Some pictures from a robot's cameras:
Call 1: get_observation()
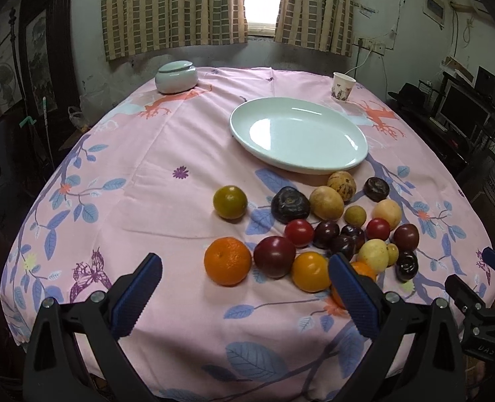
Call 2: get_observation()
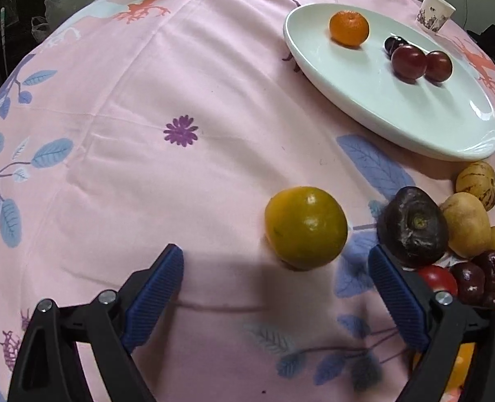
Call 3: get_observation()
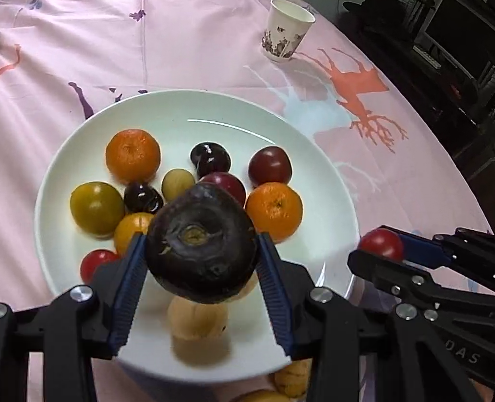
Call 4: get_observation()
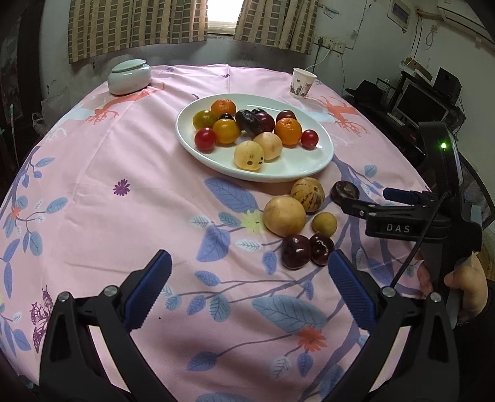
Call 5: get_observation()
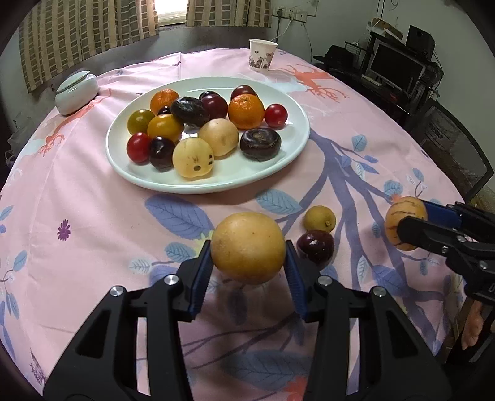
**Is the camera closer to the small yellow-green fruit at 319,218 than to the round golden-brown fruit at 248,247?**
Nope.

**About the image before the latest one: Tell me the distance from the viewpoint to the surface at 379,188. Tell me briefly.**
It's 0.29 m away.

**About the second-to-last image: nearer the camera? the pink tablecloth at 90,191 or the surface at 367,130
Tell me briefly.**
It's the pink tablecloth at 90,191.

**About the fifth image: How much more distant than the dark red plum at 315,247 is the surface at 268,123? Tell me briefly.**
Close to 0.10 m.

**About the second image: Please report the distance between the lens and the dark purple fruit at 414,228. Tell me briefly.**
0.11 m or so.

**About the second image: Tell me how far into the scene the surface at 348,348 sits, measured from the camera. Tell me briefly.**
About 0.11 m.

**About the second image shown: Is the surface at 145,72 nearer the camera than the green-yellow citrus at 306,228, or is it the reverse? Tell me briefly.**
Should be the green-yellow citrus at 306,228.

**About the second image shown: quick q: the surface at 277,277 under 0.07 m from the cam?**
Nope.

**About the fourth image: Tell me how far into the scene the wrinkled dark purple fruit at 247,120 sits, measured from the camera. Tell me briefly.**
Somewhere near 0.25 m.

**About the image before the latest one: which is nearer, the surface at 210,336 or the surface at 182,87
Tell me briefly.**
Should be the surface at 210,336.

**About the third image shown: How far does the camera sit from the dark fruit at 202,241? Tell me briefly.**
0.11 m, roughly.

